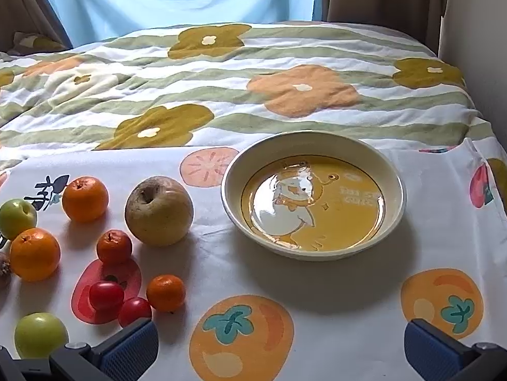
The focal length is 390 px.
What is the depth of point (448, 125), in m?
0.824
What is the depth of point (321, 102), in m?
0.926
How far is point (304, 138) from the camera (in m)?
0.478
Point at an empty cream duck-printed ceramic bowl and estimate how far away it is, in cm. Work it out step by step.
Pixel: (392, 203)
Opposite edges: (221, 196), (404, 196)
Apparent span = 404 - 221 = 183 px
Physical span ~ 19.7 cm
Distance from the camera = focal length * physical span / apparent span = 390 * 19.7 / 183 = 42.0 cm
